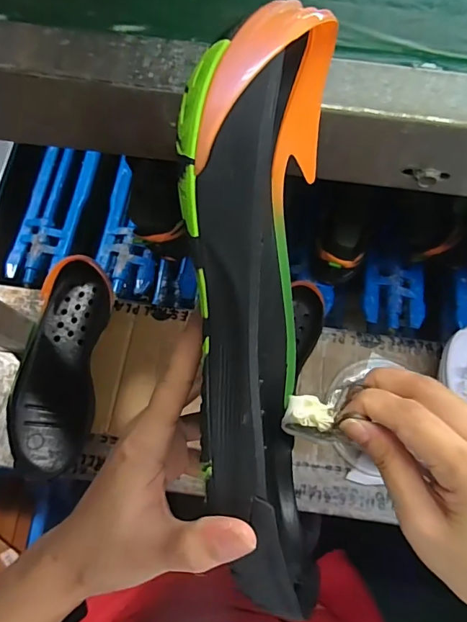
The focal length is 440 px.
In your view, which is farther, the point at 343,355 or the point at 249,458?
the point at 343,355

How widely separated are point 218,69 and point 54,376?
1.682 ft

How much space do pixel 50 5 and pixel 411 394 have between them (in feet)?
1.090

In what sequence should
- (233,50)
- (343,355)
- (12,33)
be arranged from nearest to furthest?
1. (233,50)
2. (12,33)
3. (343,355)

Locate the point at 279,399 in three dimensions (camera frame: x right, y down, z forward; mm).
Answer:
(29, 54, 269)

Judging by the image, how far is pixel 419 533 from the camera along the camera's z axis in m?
0.205

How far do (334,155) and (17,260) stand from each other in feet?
1.918

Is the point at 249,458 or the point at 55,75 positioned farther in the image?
the point at 55,75

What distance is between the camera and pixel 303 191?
619 mm

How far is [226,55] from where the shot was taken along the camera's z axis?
0.158m

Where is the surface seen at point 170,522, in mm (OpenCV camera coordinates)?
(-29, 97, 205)

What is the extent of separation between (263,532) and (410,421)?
3.34 inches

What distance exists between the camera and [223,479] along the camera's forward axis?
0.186 metres

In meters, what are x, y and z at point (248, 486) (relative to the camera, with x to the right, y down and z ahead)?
(0.006, 0.073, 0.183)

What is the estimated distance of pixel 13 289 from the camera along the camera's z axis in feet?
2.129

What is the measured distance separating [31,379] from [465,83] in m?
0.560

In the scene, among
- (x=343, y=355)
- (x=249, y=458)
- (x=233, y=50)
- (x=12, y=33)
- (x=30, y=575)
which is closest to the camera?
(x=233, y=50)

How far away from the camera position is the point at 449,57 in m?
0.273

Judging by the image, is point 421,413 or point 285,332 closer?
point 421,413

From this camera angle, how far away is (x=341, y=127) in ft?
0.922

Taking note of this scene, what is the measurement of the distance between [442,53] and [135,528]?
1.075ft

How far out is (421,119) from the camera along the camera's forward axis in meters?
0.265

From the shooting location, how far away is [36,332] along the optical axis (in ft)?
1.928
